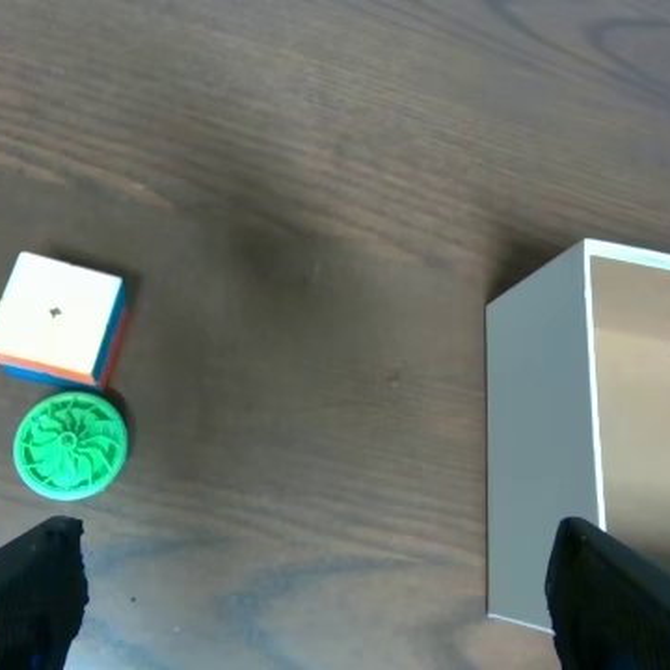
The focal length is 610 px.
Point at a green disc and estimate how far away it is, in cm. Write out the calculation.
Position in the image: (69, 438)
Endpoints: (13, 446), (125, 446)
Apparent size = 125 - 13 = 112 px
Actual size ≈ 5.1 cm
Depth = focal length * actual size / apparent size = 610 * 5.1 / 112 = 27.8 cm
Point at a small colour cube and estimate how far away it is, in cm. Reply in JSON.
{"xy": [53, 337], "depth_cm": 27.6}
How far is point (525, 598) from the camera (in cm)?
29.9
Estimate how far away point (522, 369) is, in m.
0.334
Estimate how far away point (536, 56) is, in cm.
47.1
